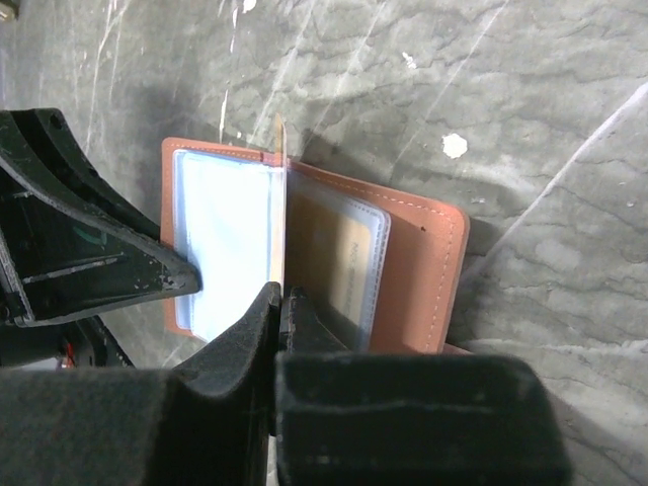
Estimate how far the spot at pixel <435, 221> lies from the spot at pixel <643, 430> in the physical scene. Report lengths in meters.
They're about 0.067m apart.

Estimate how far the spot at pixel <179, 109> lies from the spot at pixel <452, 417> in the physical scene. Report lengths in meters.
They're about 0.232m apart.

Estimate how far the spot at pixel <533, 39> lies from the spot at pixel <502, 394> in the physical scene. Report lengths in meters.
They're about 0.104m apart.

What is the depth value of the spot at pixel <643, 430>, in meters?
The depth is 0.104m.

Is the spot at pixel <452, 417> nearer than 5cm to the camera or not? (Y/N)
Y.

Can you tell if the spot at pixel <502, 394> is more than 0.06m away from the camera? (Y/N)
N.

